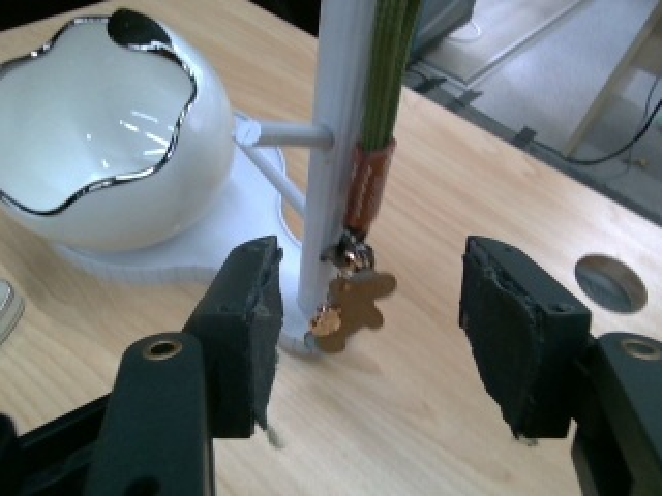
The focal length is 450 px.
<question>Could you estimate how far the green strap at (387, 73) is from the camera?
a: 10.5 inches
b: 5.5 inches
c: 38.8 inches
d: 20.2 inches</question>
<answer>b</answer>
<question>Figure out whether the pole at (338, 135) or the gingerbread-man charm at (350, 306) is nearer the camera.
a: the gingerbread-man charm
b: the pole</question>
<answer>b</answer>
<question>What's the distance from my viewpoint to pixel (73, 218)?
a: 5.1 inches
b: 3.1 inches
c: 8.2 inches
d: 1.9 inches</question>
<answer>c</answer>
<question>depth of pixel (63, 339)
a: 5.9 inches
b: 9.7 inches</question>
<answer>b</answer>
